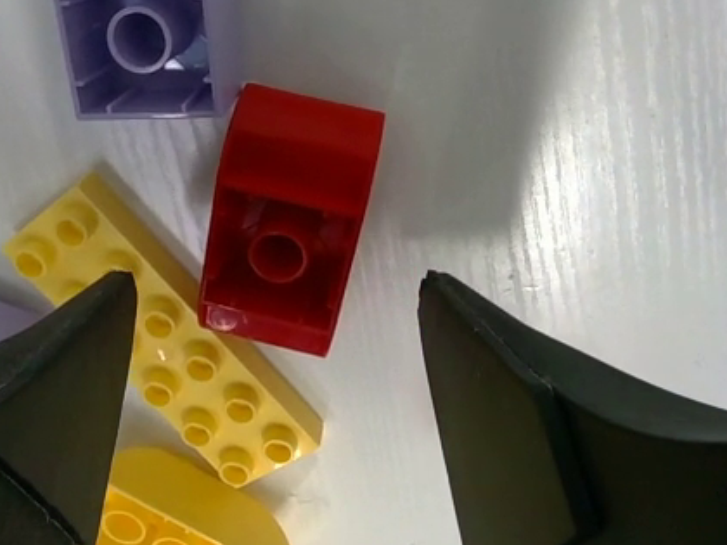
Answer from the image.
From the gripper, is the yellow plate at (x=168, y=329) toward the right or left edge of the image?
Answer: left
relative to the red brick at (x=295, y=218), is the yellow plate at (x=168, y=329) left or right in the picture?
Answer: left
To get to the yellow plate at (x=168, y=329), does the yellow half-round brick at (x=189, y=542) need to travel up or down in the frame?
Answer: up
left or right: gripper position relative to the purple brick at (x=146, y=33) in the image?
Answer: right
